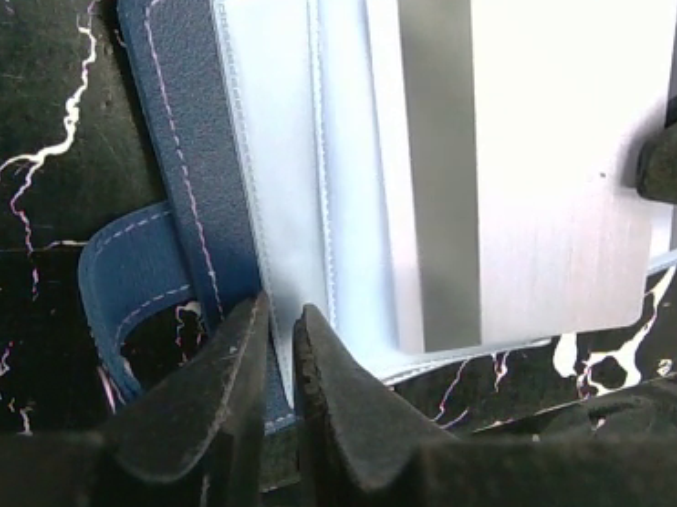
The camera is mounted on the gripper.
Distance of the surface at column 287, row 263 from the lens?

Its depth is about 14.3cm.

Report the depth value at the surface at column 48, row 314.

I'd say 13.1cm.

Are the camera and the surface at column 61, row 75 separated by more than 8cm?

Yes

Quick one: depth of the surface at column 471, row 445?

3.5cm or so.

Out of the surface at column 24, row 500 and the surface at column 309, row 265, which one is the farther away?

Looks like the surface at column 309, row 265.

